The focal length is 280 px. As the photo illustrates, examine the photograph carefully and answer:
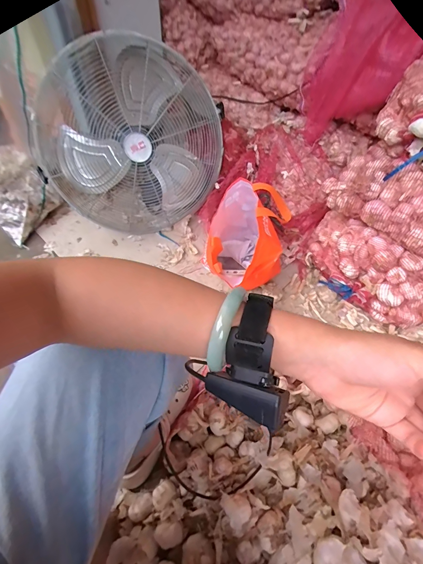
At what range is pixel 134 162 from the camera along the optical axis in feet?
2.78

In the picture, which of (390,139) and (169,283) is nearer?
(169,283)

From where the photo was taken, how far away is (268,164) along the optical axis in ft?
3.23

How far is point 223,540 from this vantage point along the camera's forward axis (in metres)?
0.49

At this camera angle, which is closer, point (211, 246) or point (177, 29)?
point (211, 246)

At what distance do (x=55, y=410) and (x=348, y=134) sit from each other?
1.07m

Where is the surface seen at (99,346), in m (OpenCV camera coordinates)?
(-0.098, 0.057, 0.251)

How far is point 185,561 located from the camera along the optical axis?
48.5 centimetres

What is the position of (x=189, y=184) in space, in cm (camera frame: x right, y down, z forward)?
(-7.2, -32.6, 95.0)

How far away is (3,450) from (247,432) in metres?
0.45

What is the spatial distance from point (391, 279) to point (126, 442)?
65.5 cm

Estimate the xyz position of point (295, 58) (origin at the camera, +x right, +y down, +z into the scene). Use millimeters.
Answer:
(270, -720, 915)

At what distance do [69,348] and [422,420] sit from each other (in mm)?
316

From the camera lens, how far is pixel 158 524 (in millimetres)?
527

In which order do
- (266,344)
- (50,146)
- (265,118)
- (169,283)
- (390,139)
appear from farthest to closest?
1. (265,118)
2. (50,146)
3. (390,139)
4. (169,283)
5. (266,344)

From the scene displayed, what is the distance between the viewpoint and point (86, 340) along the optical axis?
243mm

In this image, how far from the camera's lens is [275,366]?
0.23 metres

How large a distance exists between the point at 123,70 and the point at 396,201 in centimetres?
79.6

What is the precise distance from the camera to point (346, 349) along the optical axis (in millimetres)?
205

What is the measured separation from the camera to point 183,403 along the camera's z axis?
635 millimetres

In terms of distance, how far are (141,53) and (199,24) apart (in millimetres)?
524

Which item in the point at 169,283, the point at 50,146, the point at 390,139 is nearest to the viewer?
the point at 169,283
